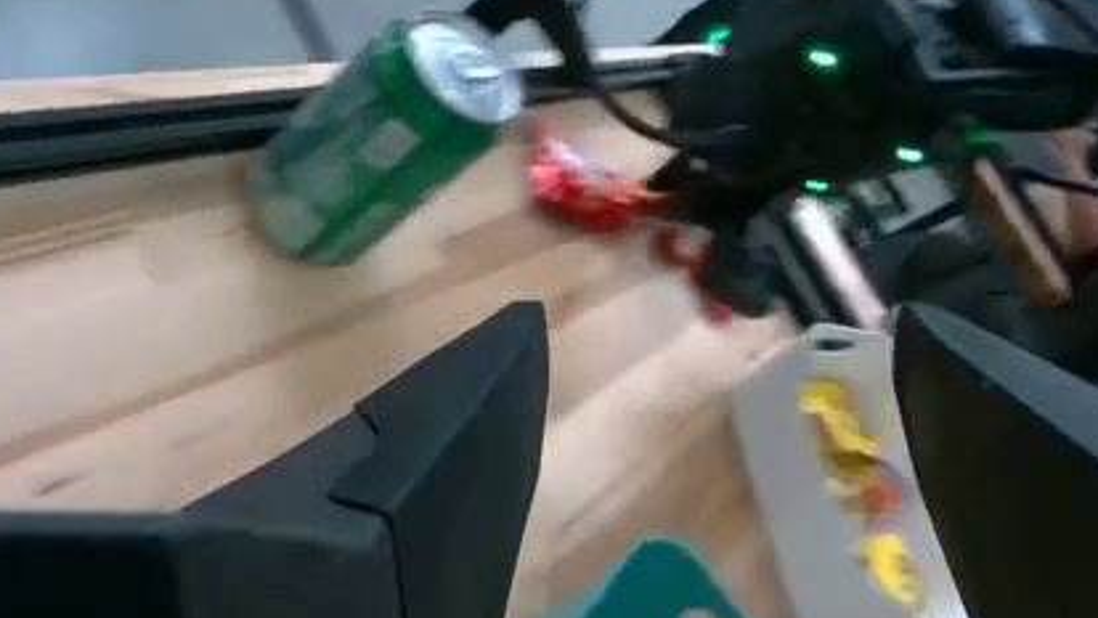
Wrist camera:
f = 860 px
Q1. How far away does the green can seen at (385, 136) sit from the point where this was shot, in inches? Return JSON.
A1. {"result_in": 13.0}

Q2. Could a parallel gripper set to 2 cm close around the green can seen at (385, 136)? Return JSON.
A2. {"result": false}

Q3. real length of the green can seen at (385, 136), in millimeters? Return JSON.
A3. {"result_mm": 129}

